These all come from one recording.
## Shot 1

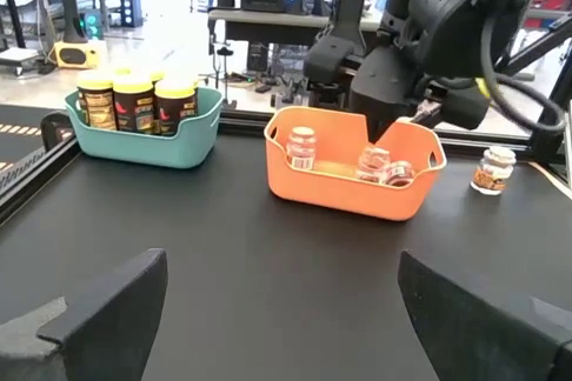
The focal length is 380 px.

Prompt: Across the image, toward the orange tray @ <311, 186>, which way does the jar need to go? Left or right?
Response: Left.

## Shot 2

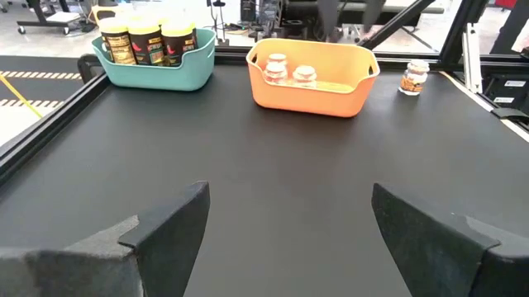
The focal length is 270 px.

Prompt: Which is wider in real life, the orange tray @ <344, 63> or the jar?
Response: The orange tray.

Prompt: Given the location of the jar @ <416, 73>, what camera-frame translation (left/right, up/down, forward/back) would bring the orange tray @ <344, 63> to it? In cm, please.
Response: Right by 13.2 centimeters, then down by 2.3 centimeters, then back by 1.1 centimeters.

